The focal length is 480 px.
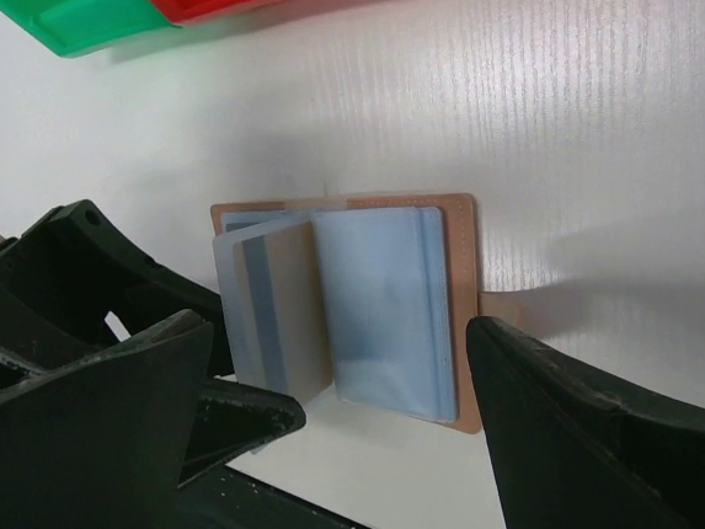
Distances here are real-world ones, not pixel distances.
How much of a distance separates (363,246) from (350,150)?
43mm

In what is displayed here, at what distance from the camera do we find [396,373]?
0.723 ft

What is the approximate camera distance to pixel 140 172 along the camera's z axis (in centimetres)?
32.0

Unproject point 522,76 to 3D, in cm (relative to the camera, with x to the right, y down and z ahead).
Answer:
(5.9, -6.5, 16.7)

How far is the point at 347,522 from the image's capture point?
0.282m

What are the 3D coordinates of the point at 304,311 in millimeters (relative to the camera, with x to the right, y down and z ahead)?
(-23, 22, 227)

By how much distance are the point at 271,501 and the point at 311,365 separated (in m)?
0.146

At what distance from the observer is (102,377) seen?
0.088 metres

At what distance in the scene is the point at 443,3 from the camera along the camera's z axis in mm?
176

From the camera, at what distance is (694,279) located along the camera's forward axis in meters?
0.152

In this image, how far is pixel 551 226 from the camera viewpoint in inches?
6.82

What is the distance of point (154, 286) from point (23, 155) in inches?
12.51

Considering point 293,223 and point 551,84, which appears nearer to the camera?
point 551,84

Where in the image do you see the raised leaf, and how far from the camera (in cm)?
(277, 306), 21.1 cm

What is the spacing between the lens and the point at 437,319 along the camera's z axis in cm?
20.3

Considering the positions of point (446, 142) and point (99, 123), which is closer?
point (446, 142)

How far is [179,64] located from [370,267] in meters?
0.166

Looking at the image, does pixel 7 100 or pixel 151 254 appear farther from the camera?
pixel 7 100

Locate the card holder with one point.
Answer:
(391, 310)
